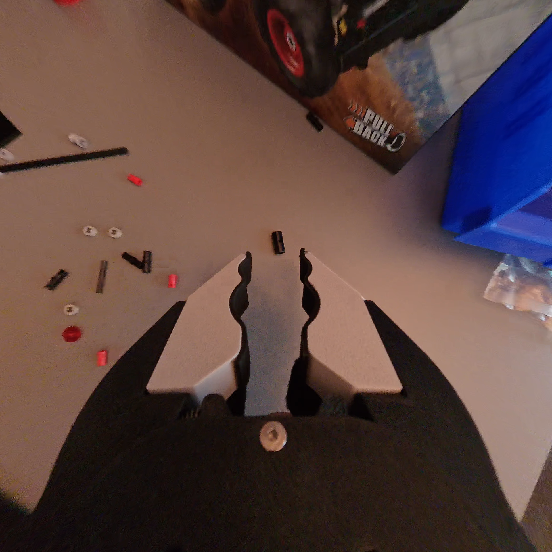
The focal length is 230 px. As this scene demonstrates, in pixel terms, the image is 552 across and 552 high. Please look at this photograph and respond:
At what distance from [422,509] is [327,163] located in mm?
197

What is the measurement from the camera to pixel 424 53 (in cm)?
11.1

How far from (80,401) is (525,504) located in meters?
0.316

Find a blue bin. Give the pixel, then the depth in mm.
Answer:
(507, 167), 125 mm

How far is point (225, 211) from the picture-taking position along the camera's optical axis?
7.06 inches

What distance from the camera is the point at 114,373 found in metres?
0.066

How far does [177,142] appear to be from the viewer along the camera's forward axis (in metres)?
0.185

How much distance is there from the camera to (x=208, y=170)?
0.183 m

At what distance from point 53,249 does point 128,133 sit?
0.349 ft

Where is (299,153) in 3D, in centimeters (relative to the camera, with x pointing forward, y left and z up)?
(18.6, -1.9, 9.9)

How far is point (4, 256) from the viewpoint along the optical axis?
171 mm

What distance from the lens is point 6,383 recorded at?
161 mm

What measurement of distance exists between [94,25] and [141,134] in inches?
4.24

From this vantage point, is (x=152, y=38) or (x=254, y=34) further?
(x=152, y=38)

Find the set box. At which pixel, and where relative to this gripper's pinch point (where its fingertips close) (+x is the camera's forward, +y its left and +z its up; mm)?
[343, 59], offset (-14, -40, 114)

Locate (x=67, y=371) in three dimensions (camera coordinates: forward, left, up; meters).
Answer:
(0.163, 0.147, -0.067)

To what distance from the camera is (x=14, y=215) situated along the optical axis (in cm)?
17.4

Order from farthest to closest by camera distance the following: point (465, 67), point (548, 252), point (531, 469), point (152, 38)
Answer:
point (152, 38)
point (531, 469)
point (548, 252)
point (465, 67)

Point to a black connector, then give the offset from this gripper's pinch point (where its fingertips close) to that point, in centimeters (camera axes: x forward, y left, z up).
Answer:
(278, 243), offset (1.9, -0.1, 1.0)

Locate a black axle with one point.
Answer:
(64, 159)

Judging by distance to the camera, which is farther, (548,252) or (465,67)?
(548,252)
